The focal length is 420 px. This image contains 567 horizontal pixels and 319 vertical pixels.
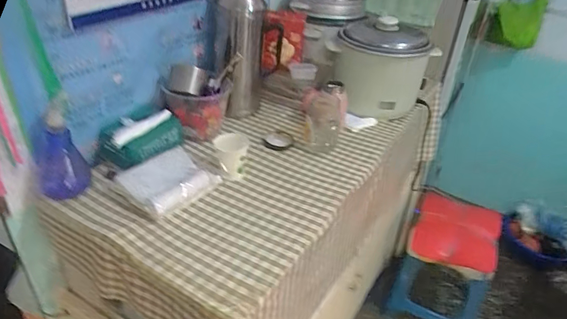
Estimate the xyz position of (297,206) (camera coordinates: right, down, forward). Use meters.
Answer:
(0.027, 0.096, 0.847)

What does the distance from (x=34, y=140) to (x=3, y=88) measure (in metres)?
0.106

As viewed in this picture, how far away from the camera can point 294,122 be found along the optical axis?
1.135 meters

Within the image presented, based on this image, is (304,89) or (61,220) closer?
(61,220)

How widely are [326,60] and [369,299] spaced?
1.025 meters

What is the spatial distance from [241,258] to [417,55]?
65.7 centimetres

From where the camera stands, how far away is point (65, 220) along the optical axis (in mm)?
771

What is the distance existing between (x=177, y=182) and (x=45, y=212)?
252mm

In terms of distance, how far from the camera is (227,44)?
1.138 metres

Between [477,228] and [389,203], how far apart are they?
1.455ft

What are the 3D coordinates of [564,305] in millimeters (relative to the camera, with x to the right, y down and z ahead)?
(1147, 596, 1710)

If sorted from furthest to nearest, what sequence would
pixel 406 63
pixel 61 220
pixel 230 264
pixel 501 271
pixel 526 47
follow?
pixel 501 271 → pixel 526 47 → pixel 406 63 → pixel 61 220 → pixel 230 264

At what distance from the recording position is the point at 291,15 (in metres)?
1.335

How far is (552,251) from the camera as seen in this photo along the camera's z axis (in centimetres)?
184.7

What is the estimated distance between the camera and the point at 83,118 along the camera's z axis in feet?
2.870

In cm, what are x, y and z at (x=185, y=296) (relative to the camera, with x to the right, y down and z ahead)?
(-14.9, 20.8, 63.7)

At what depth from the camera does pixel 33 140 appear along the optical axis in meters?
0.764

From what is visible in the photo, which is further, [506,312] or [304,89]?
[506,312]

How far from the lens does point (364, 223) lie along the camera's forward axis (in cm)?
109.1

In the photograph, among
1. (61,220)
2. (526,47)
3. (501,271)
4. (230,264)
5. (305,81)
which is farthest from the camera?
(501,271)

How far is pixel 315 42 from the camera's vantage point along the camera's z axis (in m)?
1.227

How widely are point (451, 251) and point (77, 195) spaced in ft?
3.919

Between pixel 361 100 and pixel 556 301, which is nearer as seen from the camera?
pixel 361 100
